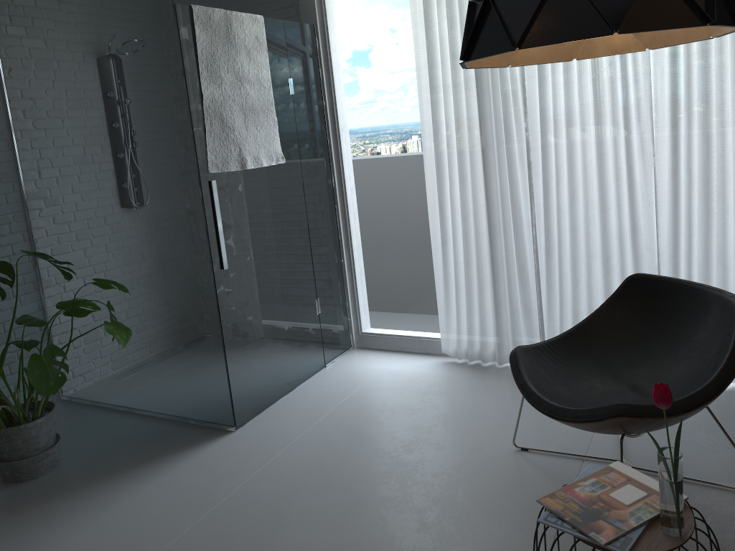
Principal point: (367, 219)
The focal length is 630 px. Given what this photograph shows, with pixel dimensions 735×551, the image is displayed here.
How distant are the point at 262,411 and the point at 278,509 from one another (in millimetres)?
925

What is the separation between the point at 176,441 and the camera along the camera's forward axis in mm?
3168

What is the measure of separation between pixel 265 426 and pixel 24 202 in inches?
76.7

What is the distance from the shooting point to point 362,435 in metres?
3.02

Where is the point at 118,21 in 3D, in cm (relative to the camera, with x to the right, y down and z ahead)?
(-121, -96, 309)

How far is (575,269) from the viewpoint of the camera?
334 cm

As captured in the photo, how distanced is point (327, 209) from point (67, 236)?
4.95ft

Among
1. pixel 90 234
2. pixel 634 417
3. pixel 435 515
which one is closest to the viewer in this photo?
pixel 634 417

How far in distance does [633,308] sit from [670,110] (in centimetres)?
99

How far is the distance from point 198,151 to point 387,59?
54.1 inches

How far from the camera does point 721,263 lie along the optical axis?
3.03 metres

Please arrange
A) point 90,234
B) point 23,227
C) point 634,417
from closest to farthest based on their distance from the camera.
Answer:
point 634,417
point 90,234
point 23,227

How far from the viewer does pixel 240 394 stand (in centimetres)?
324

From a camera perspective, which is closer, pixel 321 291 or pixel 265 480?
pixel 265 480

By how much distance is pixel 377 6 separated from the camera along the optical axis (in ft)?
12.4

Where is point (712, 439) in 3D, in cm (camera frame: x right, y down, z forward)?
(145, 93, 267)

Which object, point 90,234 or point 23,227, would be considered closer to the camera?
point 90,234

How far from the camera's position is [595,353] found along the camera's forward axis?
274 cm

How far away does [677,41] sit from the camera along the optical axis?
1540mm

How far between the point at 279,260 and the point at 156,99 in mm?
1081

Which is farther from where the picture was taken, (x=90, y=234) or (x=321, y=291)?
(x=321, y=291)

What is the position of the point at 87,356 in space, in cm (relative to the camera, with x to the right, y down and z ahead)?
(-163, 80, 370)

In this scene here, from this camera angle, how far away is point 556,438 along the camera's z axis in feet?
9.21
